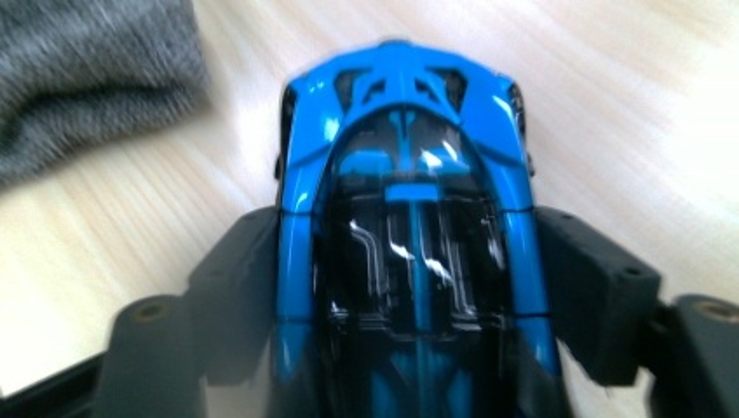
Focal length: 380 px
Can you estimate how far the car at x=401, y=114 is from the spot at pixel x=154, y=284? 8.5 cm
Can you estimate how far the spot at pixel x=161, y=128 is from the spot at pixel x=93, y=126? 1.9 cm
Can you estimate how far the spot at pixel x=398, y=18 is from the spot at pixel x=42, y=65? 11.5 cm
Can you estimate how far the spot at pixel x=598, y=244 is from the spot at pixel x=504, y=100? 3.9 cm
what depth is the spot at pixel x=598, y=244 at 7.1 cm
